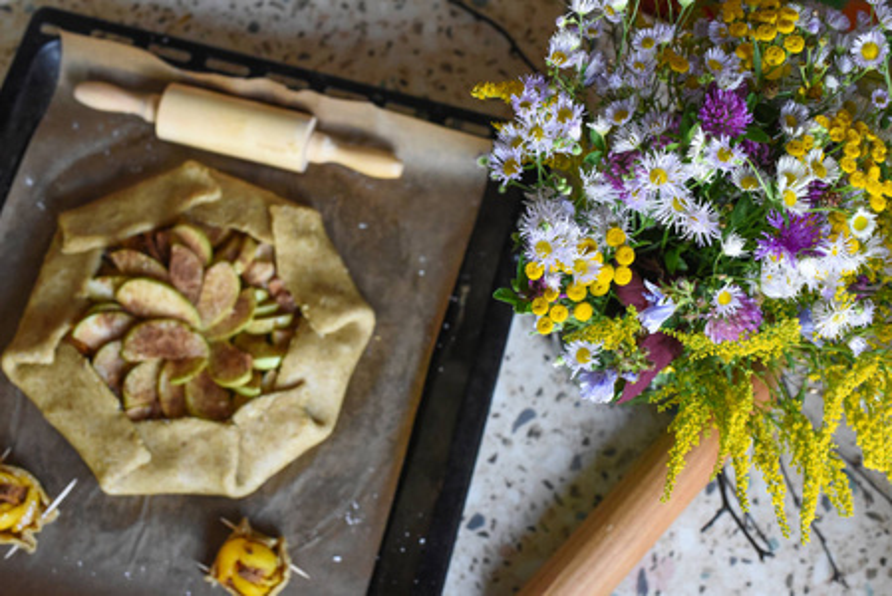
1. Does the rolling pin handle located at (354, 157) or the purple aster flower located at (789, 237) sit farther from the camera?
the rolling pin handle
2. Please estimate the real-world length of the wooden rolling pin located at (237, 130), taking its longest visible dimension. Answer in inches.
about 9.6 in
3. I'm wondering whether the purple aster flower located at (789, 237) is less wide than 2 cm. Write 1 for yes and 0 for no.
0
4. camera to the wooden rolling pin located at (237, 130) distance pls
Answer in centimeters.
about 90.8 cm
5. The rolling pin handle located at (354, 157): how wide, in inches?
about 0.6 in
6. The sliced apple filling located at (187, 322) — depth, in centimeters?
about 92.1 cm
